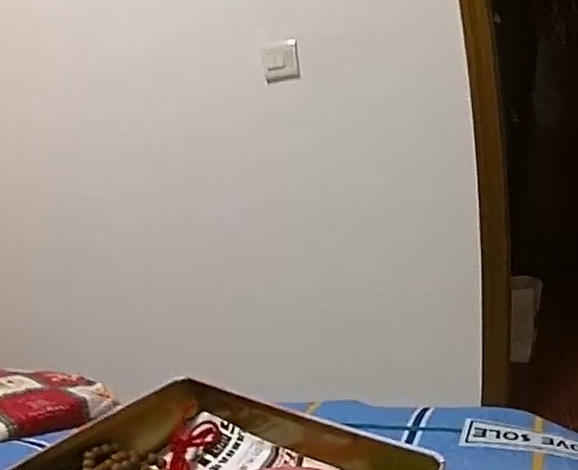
Question: i need the depth for the point at (x=90, y=294)
[feet]
Answer: 5.0 feet.

Question: Depth comparison between the point at (x=414, y=411) and the point at (x=218, y=61): which is farther?
Answer: The point at (x=218, y=61).

Question: Looking at this photo, what's the depth of the point at (x=223, y=368)? [feet]
Answer: 4.7 feet.

